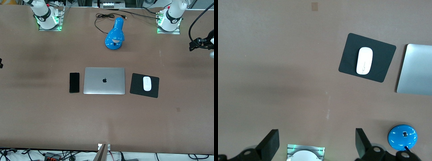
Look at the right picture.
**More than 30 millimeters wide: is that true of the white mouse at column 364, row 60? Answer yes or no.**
Yes.

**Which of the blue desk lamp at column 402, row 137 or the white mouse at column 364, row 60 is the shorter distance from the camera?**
The white mouse.

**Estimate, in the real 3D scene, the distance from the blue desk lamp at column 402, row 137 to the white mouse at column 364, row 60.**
~42.4 centimeters.

